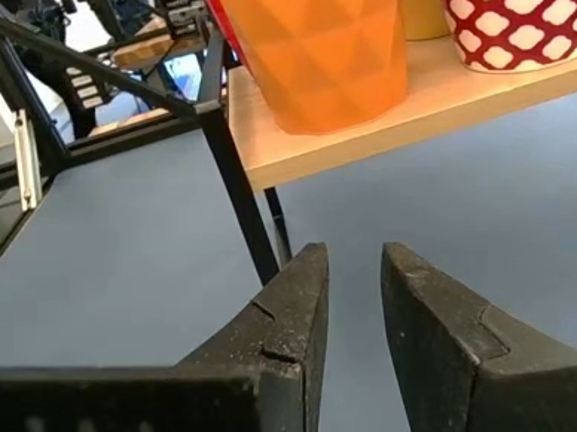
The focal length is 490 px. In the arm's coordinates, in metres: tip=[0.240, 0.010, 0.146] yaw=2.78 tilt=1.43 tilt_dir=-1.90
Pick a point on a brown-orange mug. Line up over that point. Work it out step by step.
Brown-orange mug: at (308, 17)
Spot straight below the gripper: below the picture
Gap right in the picture ≈ -0.005 m
Gap up in the picture ≈ 0.113 m
Picture right, in the arm's axes = (cos(yaw), sin(yaw)) = (cos(2.78), sin(2.78)) = (-0.935, 0.354)
Picture up, in the arm's axes = (-sin(yaw), cos(yaw)) = (-0.354, -0.935)
Move = gap right × picture right + gap up × picture up = -0.005 × (-0.935, 0.354) + 0.113 × (-0.354, -0.935) = (-0.035, -0.107) m
Target = tip + move = (0.240, 0.010) + (-0.035, -0.107) = (0.205, -0.097) m
Length of the move = √((-0.035)² + (-0.107)²) = 0.113 m
Lined up already (within 0.02 m)? 0.113 ≥ 0.02, so no
